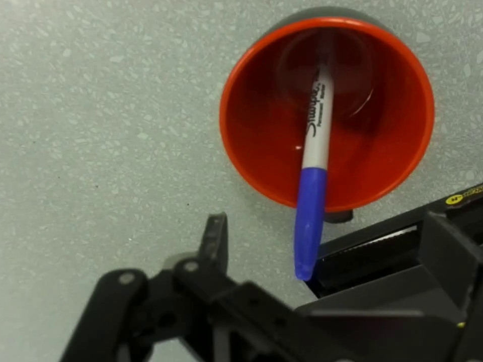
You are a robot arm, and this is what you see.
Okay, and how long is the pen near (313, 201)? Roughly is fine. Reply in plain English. I'd put the pen near (313, 201) at 0.11 metres.
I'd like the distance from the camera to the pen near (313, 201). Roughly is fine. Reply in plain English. Its depth is about 0.17 metres.
